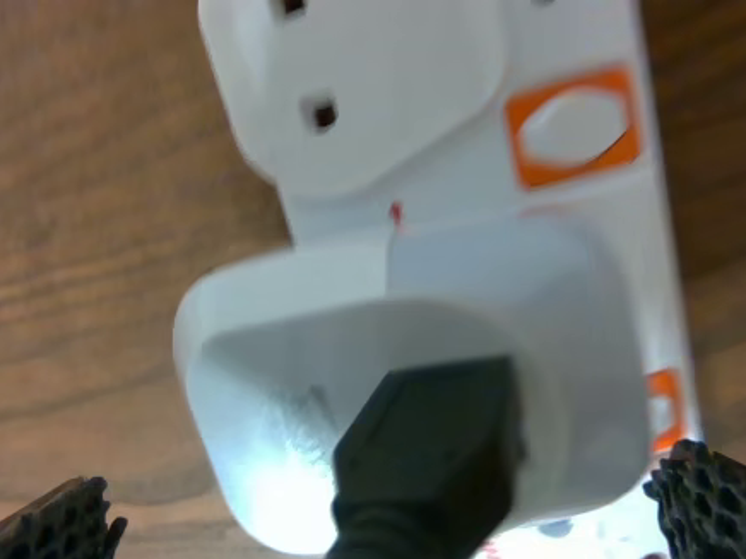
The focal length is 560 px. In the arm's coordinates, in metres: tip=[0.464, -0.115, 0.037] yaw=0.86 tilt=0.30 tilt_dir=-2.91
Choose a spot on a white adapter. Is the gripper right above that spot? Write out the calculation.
White adapter: pixel (384, 325)
Spot straight below the gripper: (359, 508)
Offset right in the picture ~ 0.007 m
Offset up in the picture ~ 0.038 m
Picture right, in the arm's axes = (cos(yaw), sin(yaw)) = (cos(0.86), sin(0.86)) = (0.652, 0.758)
Picture up, in the arm's axes = (-sin(yaw), cos(yaw)) = (-0.758, 0.652)
Move = offset right * picture right + offset up * picture up = 0.007 * (0.652, 0.758) + 0.038 * (-0.758, 0.652) = (-0.024, 0.030) m
New position = tip + move = (0.464, -0.115) + (-0.024, 0.030) = (0.440, -0.085) m
Length of the move = sqrt((-0.024)**2 + 0.030**2) = 0.038 m
Lined up (within 0.02 m)? 0.038 >= 0.02, so no
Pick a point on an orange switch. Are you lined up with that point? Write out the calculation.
Orange switch: pixel (570, 127)
Spot straight below the gripper: (359, 508)
Offset right in the picture ~ 0.030 m
Offset up in the picture ~ 0.064 m
Picture right, in the arm's axes = (cos(yaw), sin(yaw)) = (cos(0.86), sin(0.86)) = (0.652, 0.758)
Picture up, in the arm's axes = (-sin(yaw), cos(yaw)) = (-0.758, 0.652)
Move = offset right * picture right + offset up * picture up = 0.030 * (0.652, 0.758) + 0.064 * (-0.758, 0.652) = (-0.029, 0.064) m
New position = tip + move = (0.464, -0.115) + (-0.029, 0.064) = (0.435, -0.051) m
Length of the move = sqrt((-0.029)**2 + 0.064**2) = 0.070 m
Lined up (within 0.02 m)? 0.070 >= 0.02, so no
